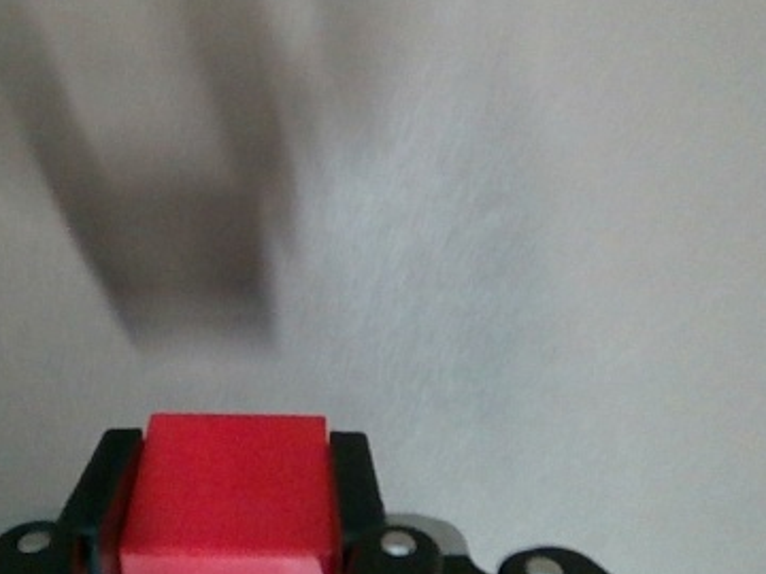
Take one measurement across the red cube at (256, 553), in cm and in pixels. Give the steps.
Real span ≈ 3.3 cm
Edges: (120, 553), (339, 553)
Span in the image = 339 - 120 = 219 px
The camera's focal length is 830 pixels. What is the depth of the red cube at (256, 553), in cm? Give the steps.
Depth = focal length · real span / span in the image = 830 · 3.3 / 219 = 12.5 cm
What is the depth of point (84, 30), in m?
0.173
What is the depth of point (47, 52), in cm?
17.4
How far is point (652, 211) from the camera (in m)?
0.191
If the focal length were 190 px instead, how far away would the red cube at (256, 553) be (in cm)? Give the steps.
Depth = focal length · real span / span in the image = 190 · 3.3 / 219 = 2.9 cm
